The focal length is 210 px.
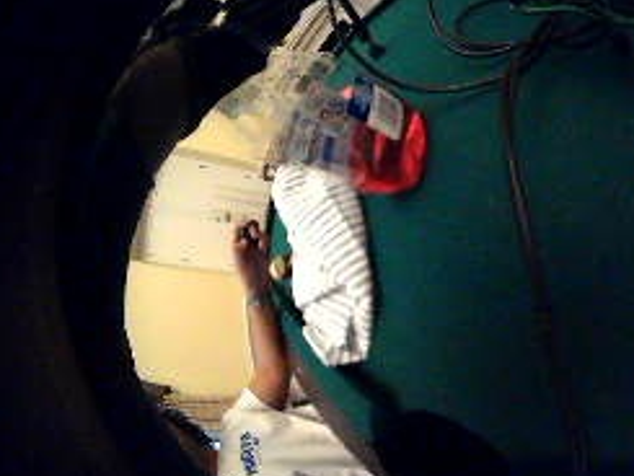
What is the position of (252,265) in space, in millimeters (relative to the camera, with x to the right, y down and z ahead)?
(-139, 55, 444)

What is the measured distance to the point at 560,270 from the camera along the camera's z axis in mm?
56

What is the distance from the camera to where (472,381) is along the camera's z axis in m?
0.098

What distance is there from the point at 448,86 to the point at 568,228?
150mm

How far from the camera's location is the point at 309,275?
0.886 feet

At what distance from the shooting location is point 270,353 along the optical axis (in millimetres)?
457

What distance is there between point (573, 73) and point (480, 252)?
0.162 meters

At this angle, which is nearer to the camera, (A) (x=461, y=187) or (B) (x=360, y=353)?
(A) (x=461, y=187)

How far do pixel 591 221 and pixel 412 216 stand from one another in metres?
0.144

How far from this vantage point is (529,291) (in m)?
0.073

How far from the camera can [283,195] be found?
0.302 meters

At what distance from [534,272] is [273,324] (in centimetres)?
48.8

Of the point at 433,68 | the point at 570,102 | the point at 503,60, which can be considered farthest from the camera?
the point at 433,68

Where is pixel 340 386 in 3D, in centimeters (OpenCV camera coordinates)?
(0.8, 16.5, 20.5)

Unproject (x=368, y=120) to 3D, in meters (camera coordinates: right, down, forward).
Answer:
(0.030, -0.083, 0.132)

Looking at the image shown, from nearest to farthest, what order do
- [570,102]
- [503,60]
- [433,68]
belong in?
[570,102] → [503,60] → [433,68]

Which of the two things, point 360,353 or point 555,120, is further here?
point 360,353

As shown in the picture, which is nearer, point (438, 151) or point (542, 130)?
point (542, 130)

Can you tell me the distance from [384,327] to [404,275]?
0.060 meters

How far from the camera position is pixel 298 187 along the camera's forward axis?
0.949ft

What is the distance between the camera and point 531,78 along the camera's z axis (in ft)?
0.223

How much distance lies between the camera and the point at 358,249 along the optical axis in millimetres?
213

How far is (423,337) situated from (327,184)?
193 mm
